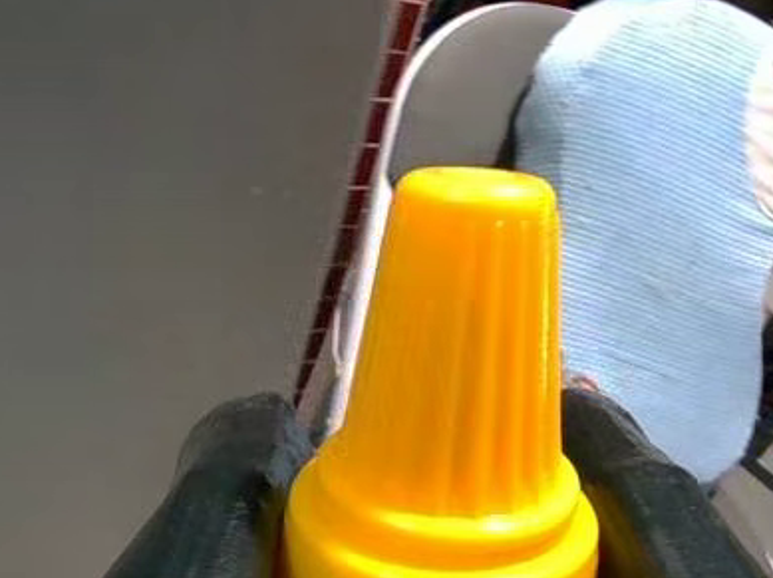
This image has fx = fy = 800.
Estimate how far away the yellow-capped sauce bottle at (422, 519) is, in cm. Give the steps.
Real size ≈ 2.7 cm
Edges: (287, 519), (595, 519)
Size in pixels = 595 − 287 = 308 px
Distance from the camera = focal length × real size / size in pixels = 800 × 2.7 / 308 = 7.0 cm
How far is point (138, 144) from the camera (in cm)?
25.8
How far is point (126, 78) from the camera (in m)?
0.24
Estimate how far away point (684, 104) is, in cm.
67.5
